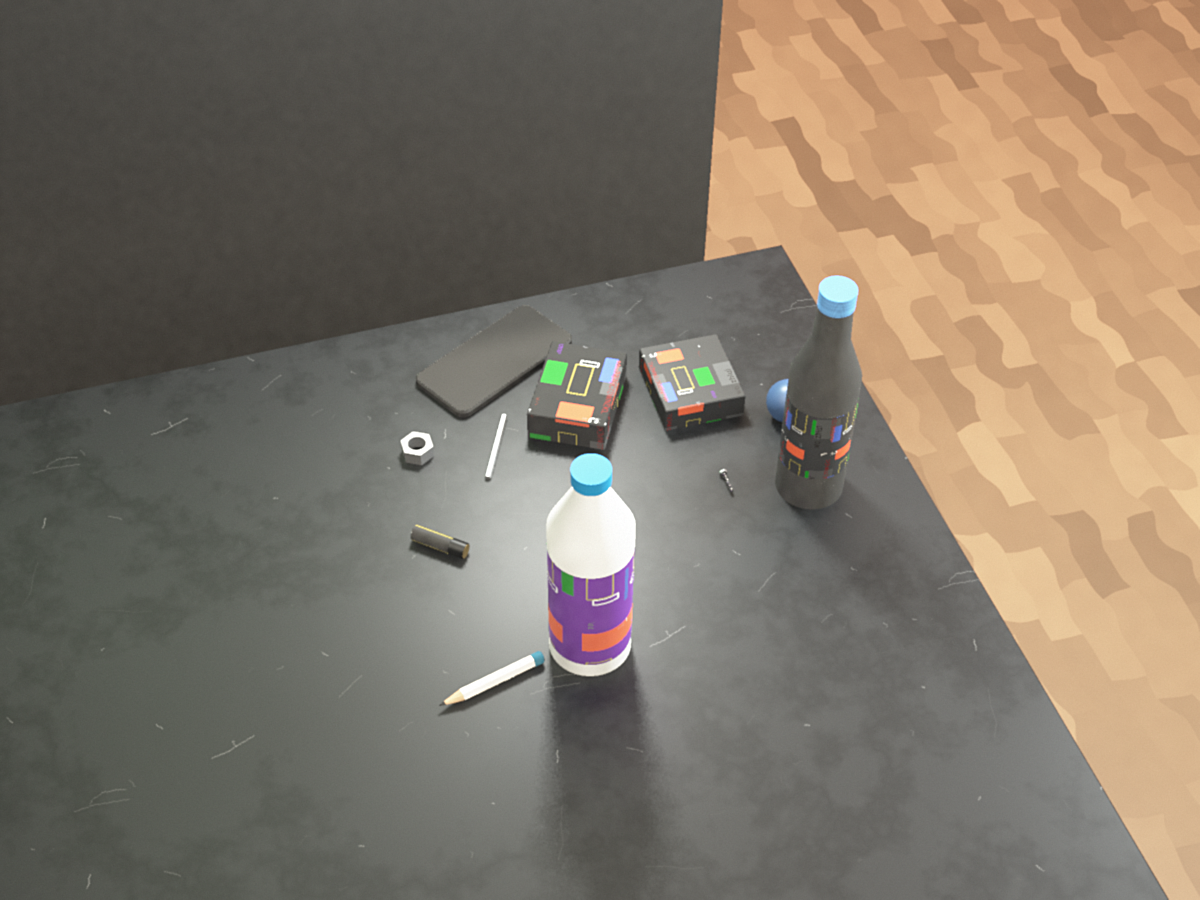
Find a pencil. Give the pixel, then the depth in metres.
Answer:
(496,678), 1.337 metres

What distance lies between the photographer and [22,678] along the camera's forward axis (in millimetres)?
1344

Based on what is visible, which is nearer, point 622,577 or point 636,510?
point 622,577

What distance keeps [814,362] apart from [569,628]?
29.1 cm

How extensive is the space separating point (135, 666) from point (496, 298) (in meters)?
0.74

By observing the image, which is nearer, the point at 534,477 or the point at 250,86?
the point at 534,477

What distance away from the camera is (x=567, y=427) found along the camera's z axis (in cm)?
150.4

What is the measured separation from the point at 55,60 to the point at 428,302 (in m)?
0.51

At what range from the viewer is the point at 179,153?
1679mm

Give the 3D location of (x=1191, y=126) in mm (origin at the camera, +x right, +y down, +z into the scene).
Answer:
(1142, -625, 3255)

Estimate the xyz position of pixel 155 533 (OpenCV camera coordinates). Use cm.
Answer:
(-38.1, 7.2, 144.6)

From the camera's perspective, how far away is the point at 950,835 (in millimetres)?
1257

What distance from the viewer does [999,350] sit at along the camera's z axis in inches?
111.48

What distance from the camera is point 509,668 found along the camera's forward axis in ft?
4.41

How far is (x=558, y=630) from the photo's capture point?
4.344 feet

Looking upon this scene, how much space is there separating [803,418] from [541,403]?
250 millimetres

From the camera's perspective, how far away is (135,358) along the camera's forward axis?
6.071ft

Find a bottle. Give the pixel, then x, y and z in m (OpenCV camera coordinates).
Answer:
(590,572), at (-0.007, 0.091, 1.252)

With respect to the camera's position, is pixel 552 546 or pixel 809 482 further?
pixel 809 482
